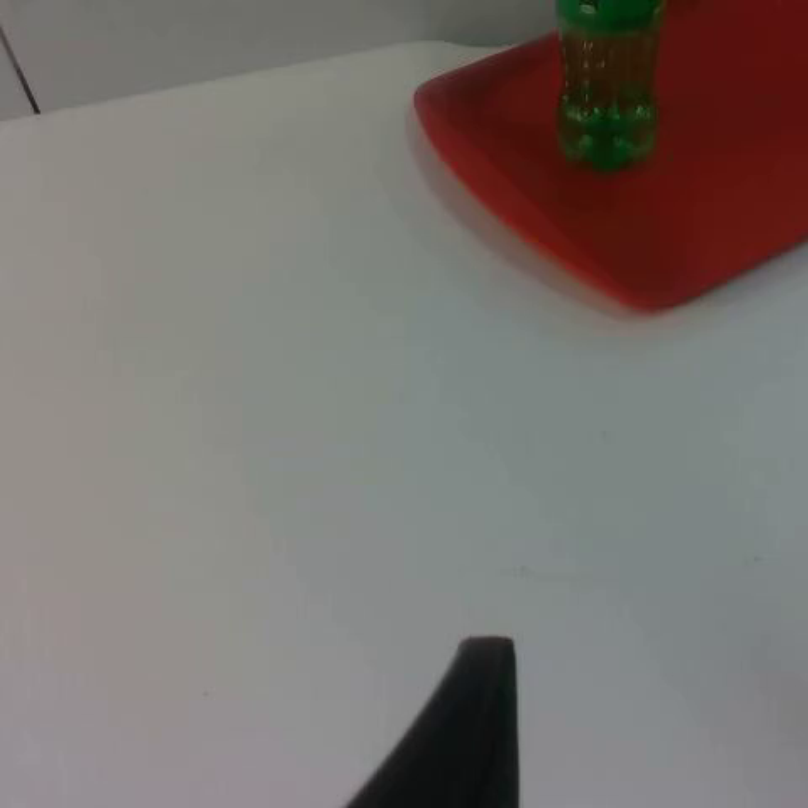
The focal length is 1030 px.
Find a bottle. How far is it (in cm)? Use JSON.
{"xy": [608, 110], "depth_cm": 60.8}
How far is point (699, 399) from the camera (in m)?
0.53
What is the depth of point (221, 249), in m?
0.60
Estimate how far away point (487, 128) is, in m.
0.66
